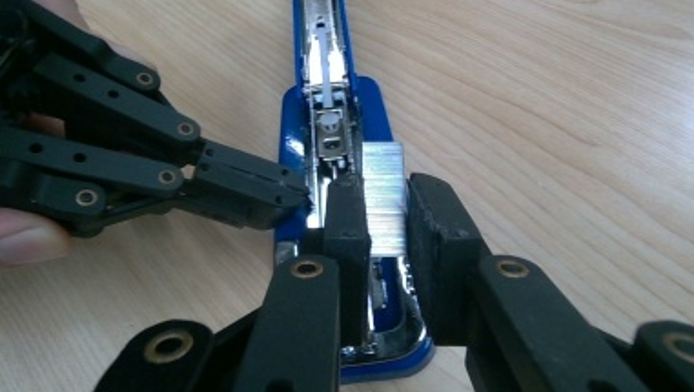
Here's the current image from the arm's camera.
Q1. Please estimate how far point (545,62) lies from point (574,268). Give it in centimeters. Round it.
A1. 11

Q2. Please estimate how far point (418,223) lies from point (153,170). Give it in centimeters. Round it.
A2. 8

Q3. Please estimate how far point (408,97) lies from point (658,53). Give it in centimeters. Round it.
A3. 13

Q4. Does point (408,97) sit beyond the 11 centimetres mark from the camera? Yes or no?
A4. Yes

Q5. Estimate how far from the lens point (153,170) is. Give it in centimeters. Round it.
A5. 12

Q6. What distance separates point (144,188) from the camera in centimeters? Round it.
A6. 12

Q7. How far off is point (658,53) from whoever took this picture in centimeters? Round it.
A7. 20

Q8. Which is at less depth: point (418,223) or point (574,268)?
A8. point (418,223)

